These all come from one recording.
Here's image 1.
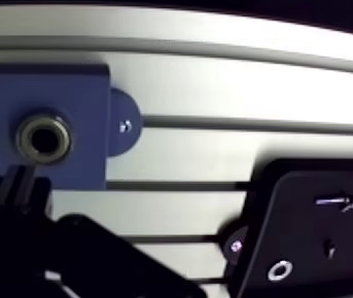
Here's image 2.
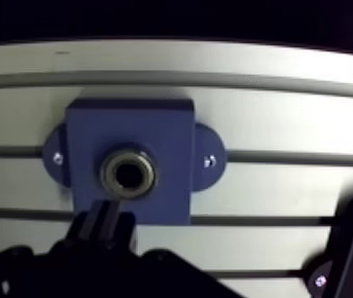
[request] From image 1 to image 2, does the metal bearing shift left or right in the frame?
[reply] right
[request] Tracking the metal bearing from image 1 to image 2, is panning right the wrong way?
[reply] no
